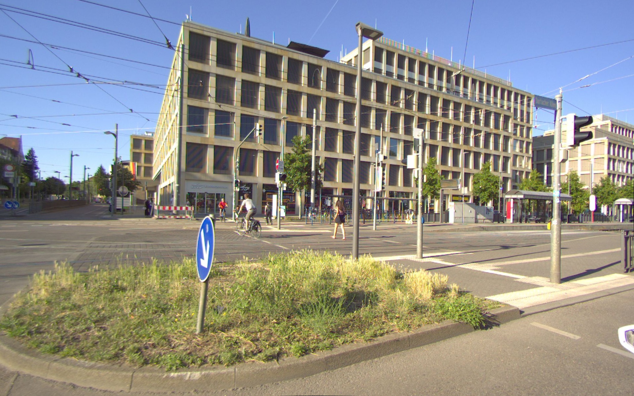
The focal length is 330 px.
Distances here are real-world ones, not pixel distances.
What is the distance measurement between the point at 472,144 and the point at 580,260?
52.8 meters

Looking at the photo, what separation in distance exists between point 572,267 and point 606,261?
160 cm

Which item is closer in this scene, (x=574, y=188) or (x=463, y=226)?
(x=463, y=226)

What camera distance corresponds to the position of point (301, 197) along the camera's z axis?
40.2 m

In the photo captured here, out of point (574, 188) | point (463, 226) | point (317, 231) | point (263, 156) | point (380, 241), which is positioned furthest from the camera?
point (574, 188)

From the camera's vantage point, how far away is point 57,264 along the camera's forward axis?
735cm

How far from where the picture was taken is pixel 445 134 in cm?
5335

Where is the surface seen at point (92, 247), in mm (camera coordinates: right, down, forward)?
(-6906, 1389, 9893)

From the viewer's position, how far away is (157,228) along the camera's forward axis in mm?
16532

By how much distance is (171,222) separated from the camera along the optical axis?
21.3 m

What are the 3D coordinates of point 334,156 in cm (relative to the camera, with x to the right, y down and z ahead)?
(204, -552, 4280)

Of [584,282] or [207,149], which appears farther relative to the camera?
[207,149]

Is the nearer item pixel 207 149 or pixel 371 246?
pixel 371 246

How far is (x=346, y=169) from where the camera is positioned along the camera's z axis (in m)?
43.9

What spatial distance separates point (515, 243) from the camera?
43.8 feet

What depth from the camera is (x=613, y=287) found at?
19.2 ft

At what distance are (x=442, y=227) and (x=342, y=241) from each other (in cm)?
1022

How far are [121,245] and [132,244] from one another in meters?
0.36

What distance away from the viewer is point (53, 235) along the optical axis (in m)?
12.6

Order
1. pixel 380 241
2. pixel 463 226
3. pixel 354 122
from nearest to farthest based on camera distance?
pixel 354 122, pixel 380 241, pixel 463 226

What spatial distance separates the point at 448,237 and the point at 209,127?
1098 inches

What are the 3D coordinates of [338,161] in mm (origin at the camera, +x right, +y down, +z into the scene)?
(2503, -4871, 42918)

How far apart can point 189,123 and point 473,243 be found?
30201 mm
